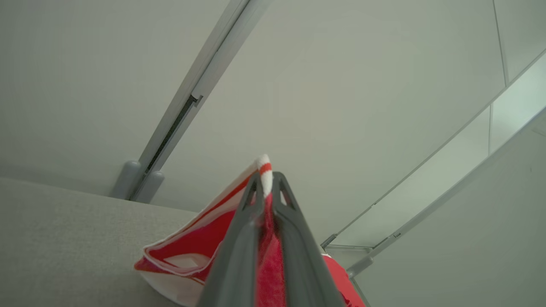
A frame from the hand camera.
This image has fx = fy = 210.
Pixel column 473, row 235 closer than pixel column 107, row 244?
No
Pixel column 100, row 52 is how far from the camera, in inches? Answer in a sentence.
It's about 12 in away.
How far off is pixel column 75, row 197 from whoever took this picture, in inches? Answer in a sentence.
I'd say 11 in.
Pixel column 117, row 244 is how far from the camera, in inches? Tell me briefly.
Roughly 10 in.
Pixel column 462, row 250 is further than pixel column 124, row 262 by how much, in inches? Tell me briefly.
by 21 in
